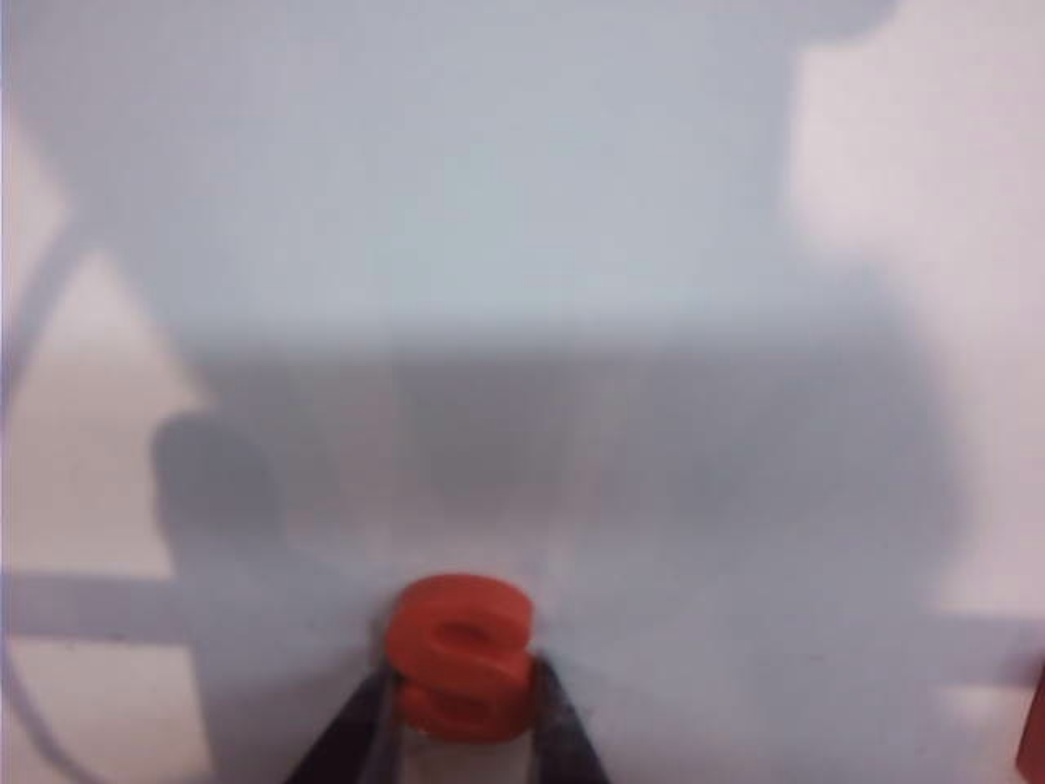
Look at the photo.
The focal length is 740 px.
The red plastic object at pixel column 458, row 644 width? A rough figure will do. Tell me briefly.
About 2 cm.
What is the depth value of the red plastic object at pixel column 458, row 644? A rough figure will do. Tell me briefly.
Roughly 9 cm.
